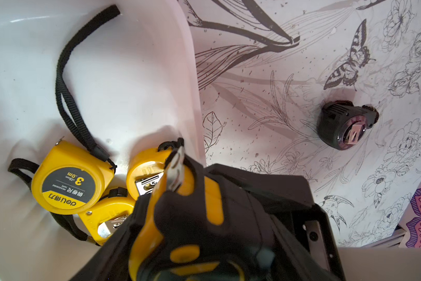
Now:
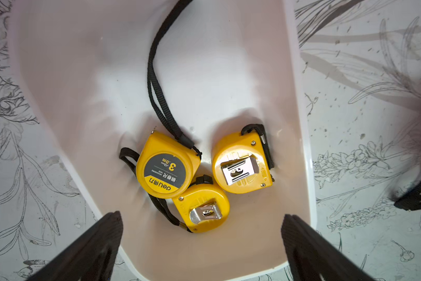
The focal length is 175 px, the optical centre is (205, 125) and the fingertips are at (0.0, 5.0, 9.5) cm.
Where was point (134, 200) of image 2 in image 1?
[27, 218]
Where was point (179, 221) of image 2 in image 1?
[87, 235]
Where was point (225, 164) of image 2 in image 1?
[139, 178]
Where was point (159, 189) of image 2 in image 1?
[62, 205]
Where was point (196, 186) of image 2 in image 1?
[107, 199]
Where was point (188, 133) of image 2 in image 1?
[103, 145]
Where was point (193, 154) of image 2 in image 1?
[107, 168]
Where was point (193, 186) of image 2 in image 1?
[104, 200]
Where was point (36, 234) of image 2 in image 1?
out of view
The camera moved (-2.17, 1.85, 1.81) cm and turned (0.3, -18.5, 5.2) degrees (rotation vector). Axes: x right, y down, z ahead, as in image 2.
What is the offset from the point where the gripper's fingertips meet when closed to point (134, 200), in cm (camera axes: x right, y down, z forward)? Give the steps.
Same point in image 1: (27, 218)
Lens distortion: small
With the camera's turn undone = (27, 218) rotated by (-0.3, 18.5, -5.2) degrees = (122, 210)
Parallax in x = 122 − 134 = -12 px
Pixels from centre = 122 − 205 = -83 px
Depth = (focal length × move right − pixels from centre × move ahead) / parallax = (175 × (-2.17) − (-83) × 1.81) / (-12) = (-379.75 − (-150.23)) / (-12) = -229.52 / (-12) = 19.1 cm
Right of the camera ≈ -7.8 cm
Down from the camera ≈ 7.7 cm
Offset = (right, down, depth) − fingertips = (-7.8, 7.7, 19.1) − (0.0, 5.0, 9.5) = (-7.8, 2.7, 9.6) cm
Is that point where the fingertips would close? no
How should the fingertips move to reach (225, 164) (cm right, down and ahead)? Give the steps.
Same point in image 1: (139, 178)
Lens distortion: small
With the camera's turn undone = (139, 178) rotated by (-0.3, 18.5, -5.2) degrees = (203, 179)
Parallax in x = 203 − 225 = -22 px
Pixels from centre = 203 − 205 = -2 px
Depth = (focal length × move right − pixels from centre × move ahead) / parallax = (175 × (-2.17) − (-2) × 1.81) / (-22) = (-379.75 − (-3.62)) / (-22) = -376.13 / (-22) = 17.1 cm
Right of the camera ≈ 1.9 cm
Down from the camera ≈ 3.5 cm
Offset = (right, down, depth) − fingertips = (1.9, 3.5, 17.1) − (0.0, 5.0, 9.5) = (1.9, -1.5, 7.6) cm
Is that point where the fingertips would close? no
